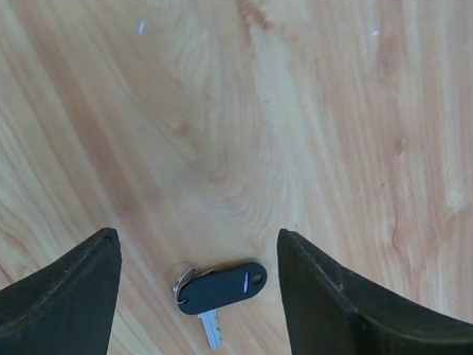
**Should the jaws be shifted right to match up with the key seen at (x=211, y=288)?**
yes

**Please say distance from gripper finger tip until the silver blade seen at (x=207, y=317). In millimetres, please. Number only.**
97

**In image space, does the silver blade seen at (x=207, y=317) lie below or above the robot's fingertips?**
below

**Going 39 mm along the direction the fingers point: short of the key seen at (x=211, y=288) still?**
no

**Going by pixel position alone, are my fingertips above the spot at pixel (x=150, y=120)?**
no

